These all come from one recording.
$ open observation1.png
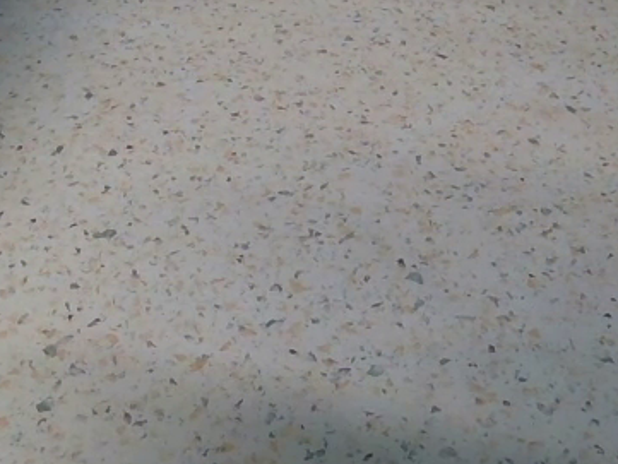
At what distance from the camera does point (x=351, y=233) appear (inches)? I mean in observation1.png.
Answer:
8.7in.
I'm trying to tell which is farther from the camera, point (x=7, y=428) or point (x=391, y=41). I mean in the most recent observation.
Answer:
Point (x=391, y=41).
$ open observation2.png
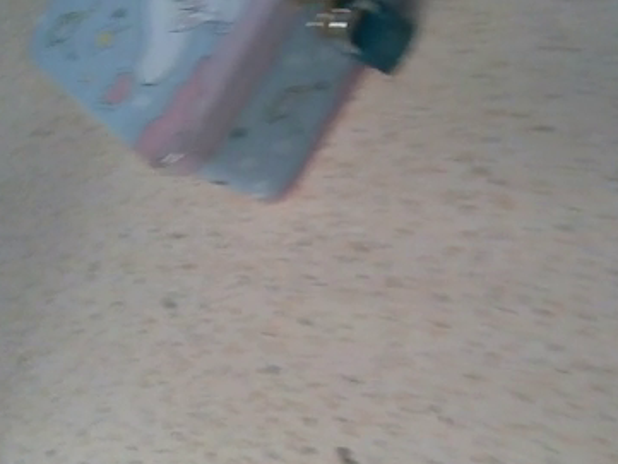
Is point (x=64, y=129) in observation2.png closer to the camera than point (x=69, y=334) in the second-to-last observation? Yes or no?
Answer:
No.
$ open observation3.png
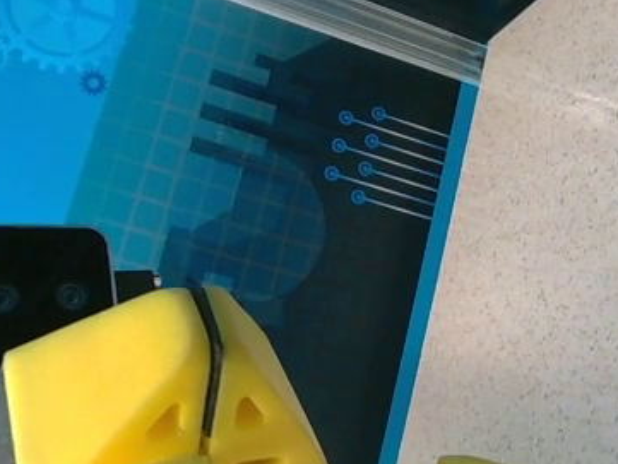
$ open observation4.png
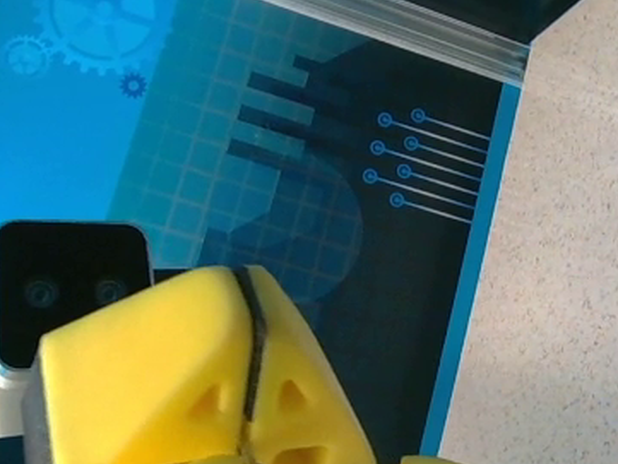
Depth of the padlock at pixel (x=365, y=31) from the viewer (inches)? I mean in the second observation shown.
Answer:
10.5in.
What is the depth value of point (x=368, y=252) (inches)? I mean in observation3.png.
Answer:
32.2in.
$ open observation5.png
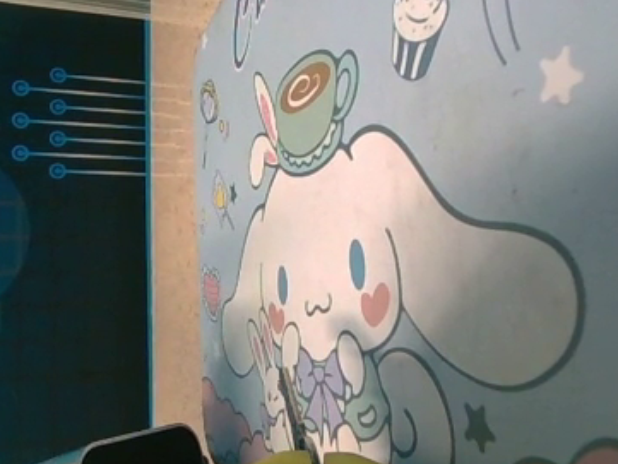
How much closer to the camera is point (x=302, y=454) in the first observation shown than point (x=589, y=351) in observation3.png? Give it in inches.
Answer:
10.7in.
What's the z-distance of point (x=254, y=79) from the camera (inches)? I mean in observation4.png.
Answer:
31.6in.
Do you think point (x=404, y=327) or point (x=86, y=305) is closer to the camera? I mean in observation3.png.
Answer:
Point (x=86, y=305).
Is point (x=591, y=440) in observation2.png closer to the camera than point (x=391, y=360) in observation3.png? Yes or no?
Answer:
Yes.
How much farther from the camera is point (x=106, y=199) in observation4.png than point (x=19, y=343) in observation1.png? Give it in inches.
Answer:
22.0in.
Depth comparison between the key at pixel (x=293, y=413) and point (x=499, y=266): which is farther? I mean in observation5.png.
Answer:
The key at pixel (x=293, y=413).
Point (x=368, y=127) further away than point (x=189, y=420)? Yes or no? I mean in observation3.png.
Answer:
Yes.
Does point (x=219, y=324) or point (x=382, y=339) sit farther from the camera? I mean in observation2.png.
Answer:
Point (x=219, y=324).
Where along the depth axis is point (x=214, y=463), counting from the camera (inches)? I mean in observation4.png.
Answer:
3.4in.
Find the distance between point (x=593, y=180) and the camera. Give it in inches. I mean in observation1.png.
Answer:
9.4in.
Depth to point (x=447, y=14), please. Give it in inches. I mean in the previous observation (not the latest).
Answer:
32.1in.
